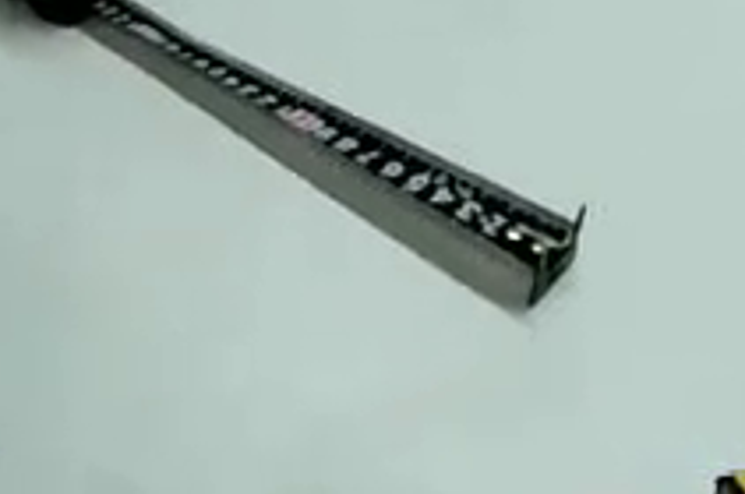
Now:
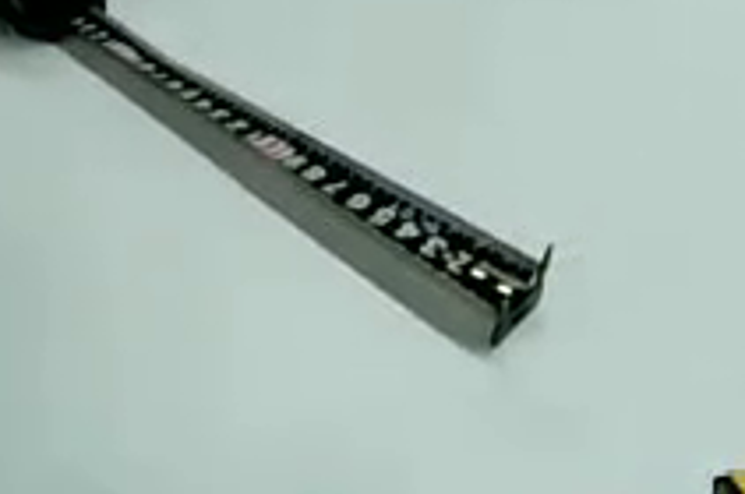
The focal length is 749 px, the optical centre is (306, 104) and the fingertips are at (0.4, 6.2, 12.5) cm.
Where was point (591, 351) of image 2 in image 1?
[623, 311]
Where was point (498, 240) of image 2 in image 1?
[532, 203]
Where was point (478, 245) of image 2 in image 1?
[512, 208]
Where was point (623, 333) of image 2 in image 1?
[653, 292]
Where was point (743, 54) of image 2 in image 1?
out of view
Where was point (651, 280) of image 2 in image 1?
[678, 241]
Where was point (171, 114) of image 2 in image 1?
[198, 92]
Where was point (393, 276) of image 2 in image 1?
[429, 241]
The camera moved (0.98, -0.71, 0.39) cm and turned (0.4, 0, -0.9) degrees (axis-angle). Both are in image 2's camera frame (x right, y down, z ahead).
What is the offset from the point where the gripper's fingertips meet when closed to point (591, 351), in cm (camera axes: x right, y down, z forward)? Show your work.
Match in image 1: (623, 311)
Lens distortion: too large to triangulate
Depth ≈ 18.0 cm
Right of the camera ≈ 7.5 cm
Down from the camera ≈ 6.5 cm
From the fingertips = (right, down, depth) - fingertips = (7.5, 6.5, 18.0) - (0.4, 6.2, 12.5) = (7.1, 0.3, 5.5) cm
Between the fingers? no
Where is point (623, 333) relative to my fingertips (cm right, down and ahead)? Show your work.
Match in image 1: (653, 292)
Lens distortion: too large to triangulate
Depth ≈ 18.3 cm
Right of the camera ≈ 8.5 cm
Down from the camera ≈ 6.2 cm
From the fingertips = (right, down, depth) - fingertips = (8.5, 6.2, 18.3) - (0.4, 6.2, 12.5) = (8.1, 0.0, 5.8) cm
Between the fingers? no
